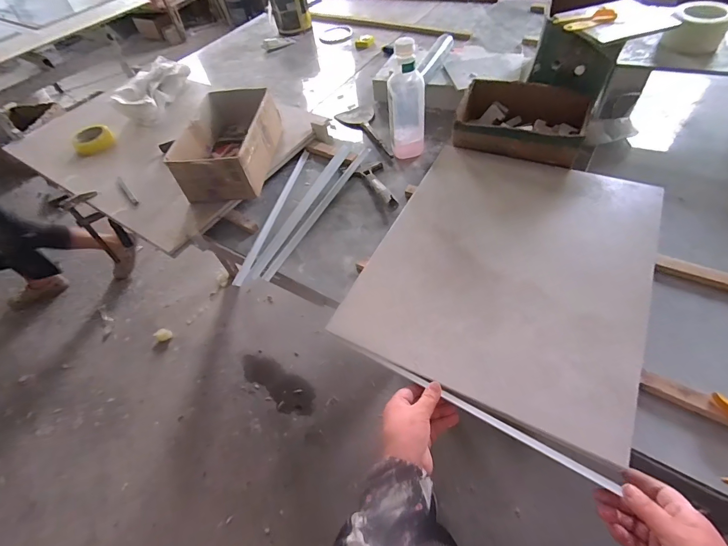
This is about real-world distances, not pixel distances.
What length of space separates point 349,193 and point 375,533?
642 millimetres

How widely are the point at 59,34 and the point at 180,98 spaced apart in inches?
60.08

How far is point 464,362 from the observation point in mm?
525

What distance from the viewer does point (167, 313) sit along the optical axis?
170.8cm

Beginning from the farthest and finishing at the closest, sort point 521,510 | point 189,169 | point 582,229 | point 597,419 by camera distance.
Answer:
point 521,510 > point 189,169 > point 582,229 > point 597,419

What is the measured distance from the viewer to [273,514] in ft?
3.892

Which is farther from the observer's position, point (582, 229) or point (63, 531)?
point (63, 531)

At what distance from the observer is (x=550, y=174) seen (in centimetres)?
73.5

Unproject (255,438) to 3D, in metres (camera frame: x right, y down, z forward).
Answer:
(-0.401, 0.613, 1.330)

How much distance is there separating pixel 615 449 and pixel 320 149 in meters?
0.823

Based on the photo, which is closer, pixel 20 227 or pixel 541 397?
pixel 541 397

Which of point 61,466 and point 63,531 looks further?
point 61,466

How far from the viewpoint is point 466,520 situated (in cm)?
113.8

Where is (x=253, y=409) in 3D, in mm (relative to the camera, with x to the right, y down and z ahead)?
(-430, 531, 1402)

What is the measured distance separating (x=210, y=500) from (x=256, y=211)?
1.032 meters

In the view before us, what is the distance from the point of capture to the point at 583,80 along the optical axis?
0.757 m

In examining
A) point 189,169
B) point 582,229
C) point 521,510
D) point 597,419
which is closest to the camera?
point 597,419

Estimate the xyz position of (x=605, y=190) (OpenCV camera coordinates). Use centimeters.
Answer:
(45.8, -15.6, 68.2)

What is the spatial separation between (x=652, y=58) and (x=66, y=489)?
211.7cm

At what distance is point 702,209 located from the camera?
2.214ft

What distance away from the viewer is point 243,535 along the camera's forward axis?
1160 mm

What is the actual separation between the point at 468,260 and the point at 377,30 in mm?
1052

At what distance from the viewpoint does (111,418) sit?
145.4cm
